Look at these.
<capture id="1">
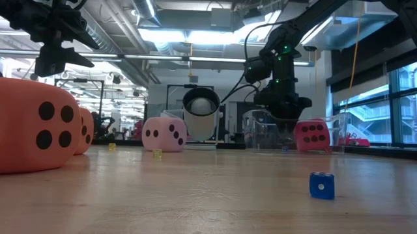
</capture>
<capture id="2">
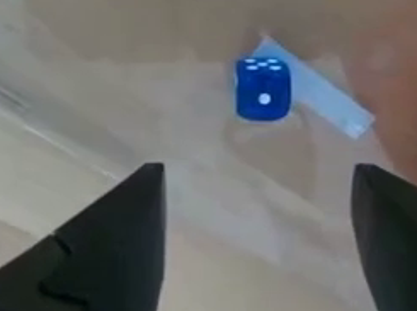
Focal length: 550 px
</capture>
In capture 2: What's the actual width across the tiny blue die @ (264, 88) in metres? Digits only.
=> 0.015
